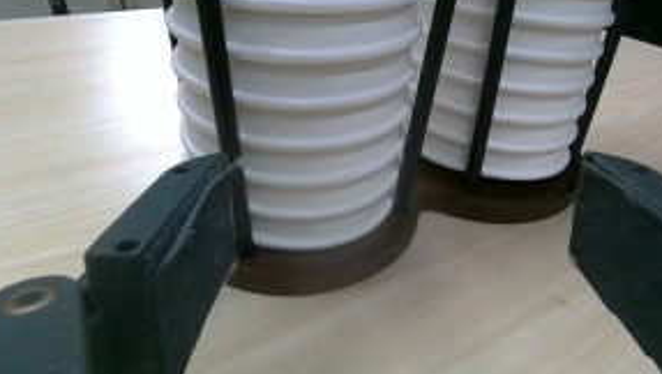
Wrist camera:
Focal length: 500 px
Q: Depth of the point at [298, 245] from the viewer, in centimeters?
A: approximately 18.1 centimeters
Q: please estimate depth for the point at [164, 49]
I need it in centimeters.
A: approximately 38.3 centimeters
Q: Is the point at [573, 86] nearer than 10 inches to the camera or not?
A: yes
